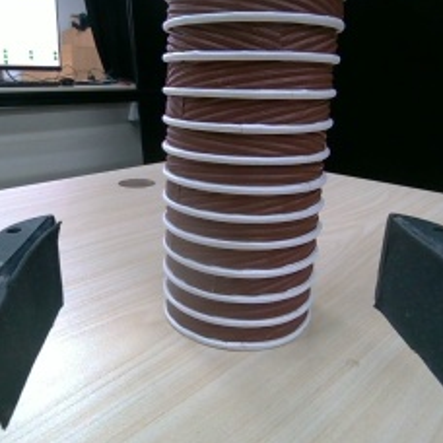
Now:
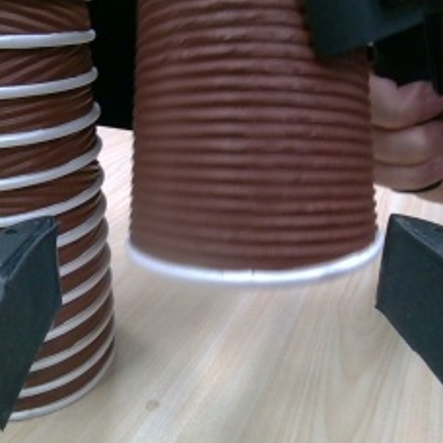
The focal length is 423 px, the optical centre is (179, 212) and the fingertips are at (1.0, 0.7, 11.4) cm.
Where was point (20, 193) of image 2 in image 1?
[280, 139]
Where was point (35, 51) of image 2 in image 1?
[312, 28]
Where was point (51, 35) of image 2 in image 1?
[325, 17]
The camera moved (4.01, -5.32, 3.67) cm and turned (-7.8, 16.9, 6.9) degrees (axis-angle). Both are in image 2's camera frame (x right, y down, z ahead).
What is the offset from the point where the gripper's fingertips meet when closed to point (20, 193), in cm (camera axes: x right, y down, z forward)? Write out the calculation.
In image 1: (280, 139)
Lens distortion: small
With the camera's turn undone = (280, 139) rotated by (7.8, -16.9, -6.9) degrees = (142, 76)
Parallax in x = 142 − 20 = 122 px
Pixels from centre = 142 − 179 = -37 px
Depth = (focal length × move right − pixels from centre × move ahead) ÷ parallax = (423 × 4.01 − (-37) × 3.67) ÷ 122 = (1696.23 − (-135.79)) ÷ 122 = 1832.02 ÷ 122 = 15.0 cm
Right of the camera = (x − centre x) × depth ÷ focal length = (20 − 179) × 15.0 ÷ 423 = -5.6 cm
Down from the camera = (y − centre y) × depth ÷ focal length = (193 − 212) × 15.0 ÷ 423 = -0.7 cm
From the fingertips = (right, down, depth) − fingertips = (-5.6, -0.7, 15.0) − (1.0, 0.7, 11.4) = (-6.6, -1.4, 3.6) cm
Between the fingers? no
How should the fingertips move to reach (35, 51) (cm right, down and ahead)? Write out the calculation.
In image 1: (312, 28)
Lens distortion: small
With the camera's turn undone = (312, 28) rotated by (7.8, -16.9, -6.9) degrees = (161, -44)
Parallax in x = 161 − 35 = 126 px
Pixels from centre = 161 − 179 = -18 px
Depth = (focal length × move right − pixels from centre × move ahead) ÷ parallax = (423 × 4.01 − (-18) × 3.67) ÷ 126 = (1696.23 − (-66.06)) ÷ 126 = 1762.29 ÷ 126 = 14.0 cm
Right of the camera = (x − centre x) × depth ÷ focal length = (35 − 179) × 14.0 ÷ 423 = -4.8 cm
Down from the camera = (y − centre y) × depth ÷ focal length = (51 − 212) × 14.0 ÷ 423 = -5.3 cm
From the fingertips = (right, down, depth) − fingertips = (-4.8, -5.3, 14.0) − (1.0, 0.7, 11.4) = (-5.8, -6.0, 2.6) cm
Between the fingers? no
